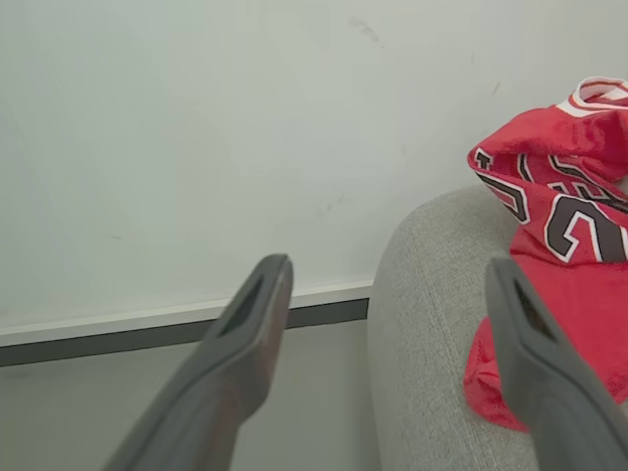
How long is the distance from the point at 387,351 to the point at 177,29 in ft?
1.37

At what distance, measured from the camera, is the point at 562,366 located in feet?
0.23

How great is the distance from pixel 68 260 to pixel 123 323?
0.12 meters

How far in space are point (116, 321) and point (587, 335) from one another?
68.0 centimetres

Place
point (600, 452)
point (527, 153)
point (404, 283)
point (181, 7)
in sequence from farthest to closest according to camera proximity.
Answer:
1. point (181, 7)
2. point (404, 283)
3. point (527, 153)
4. point (600, 452)

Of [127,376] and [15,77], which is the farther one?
[127,376]

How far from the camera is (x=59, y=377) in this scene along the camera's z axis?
2.466 feet

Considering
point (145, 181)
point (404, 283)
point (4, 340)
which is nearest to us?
point (404, 283)

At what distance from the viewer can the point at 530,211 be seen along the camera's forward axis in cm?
27.1

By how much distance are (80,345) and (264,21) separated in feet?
1.76

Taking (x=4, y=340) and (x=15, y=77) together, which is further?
(x=4, y=340)

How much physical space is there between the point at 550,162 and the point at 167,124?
463 millimetres

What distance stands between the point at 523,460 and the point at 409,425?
3.45 inches

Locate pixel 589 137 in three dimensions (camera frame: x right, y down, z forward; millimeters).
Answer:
(149, -54, 247)

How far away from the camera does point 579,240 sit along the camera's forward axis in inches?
9.52

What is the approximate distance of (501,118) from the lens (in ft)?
1.97

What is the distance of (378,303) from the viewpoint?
39.3 cm

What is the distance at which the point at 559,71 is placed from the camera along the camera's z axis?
567 mm

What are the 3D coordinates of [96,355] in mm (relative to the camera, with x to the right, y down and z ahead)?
(-321, 179, 780)

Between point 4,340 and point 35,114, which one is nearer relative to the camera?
point 35,114

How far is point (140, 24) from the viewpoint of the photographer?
21.73 inches

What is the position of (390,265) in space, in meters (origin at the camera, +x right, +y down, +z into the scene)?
(0.062, 0.024, 0.392)

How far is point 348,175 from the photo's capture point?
64.4 cm
